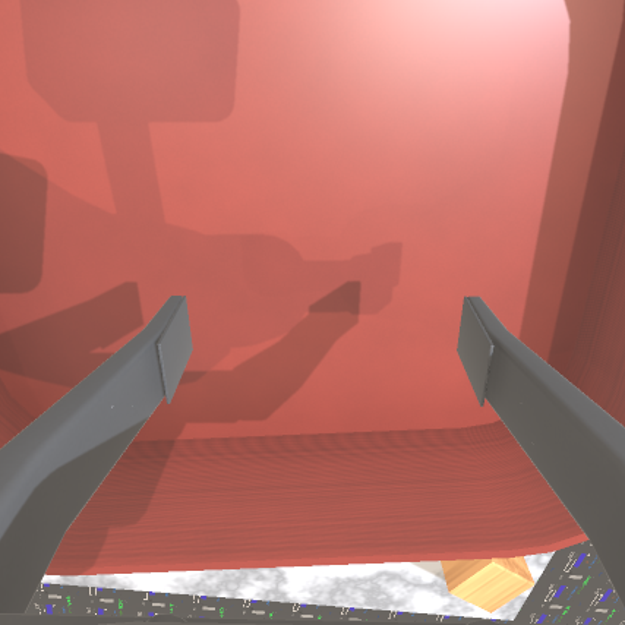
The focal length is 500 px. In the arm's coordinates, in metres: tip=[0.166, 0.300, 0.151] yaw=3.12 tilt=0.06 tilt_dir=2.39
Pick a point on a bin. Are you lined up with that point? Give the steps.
Bin: at (296, 210)
Spot straight below the gripper: (318, 248)
Offset right in the image ≈ -0.007 m
Offset up in the image ≈ 0.016 m
Image right, in the arm's axes = (cos(yaw), sin(yaw)) = (cos(3.12), sin(3.12)) = (-1.000, 0.022)
Image up, in the arm's axes = (-sin(yaw), cos(yaw)) = (-0.022, -1.000)
Move = offset right × image right + offset up × image up = -0.007 × (-1.000, 0.022) + 0.016 × (-0.022, -1.000) = (0.007, -0.016) m
Goal = tip + move = (0.166, 0.300) + (0.007, -0.016) = (0.173, 0.284) m
Length of the move = √(0.007² + (-0.016)²) = 0.017 m
Lined up (within 0.02 m)? 0.017 < 0.02, so yes
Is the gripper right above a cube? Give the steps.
Cube: at (488, 580)
Spot straight below the gripper: (318, 248)
Offset right in the image ≈ 0.081 m
Offset up in the image ≈ -0.165 m
Image right, in the arm's axes = (cos(yaw), sin(yaw)) = (cos(3.12), sin(3.12)) = (-1.000, 0.022)
Image up, in the arm's axes = (-sin(yaw), cos(yaw)) = (-0.022, -1.000)
Move = offset right × image right + offset up × image up = 0.081 × (-1.000, 0.022) + (-0.165) × (-0.022, -1.000) = (-0.077, 0.167) m
Goal = tip + move = (0.166, 0.300) + (-0.077, 0.167) = (0.089, 0.467) m
Length of the move = √((-0.077)² + 0.167²) = 0.184 m
Lined up (within 0.02 m)? 0.184 ≥ 0.02, so no
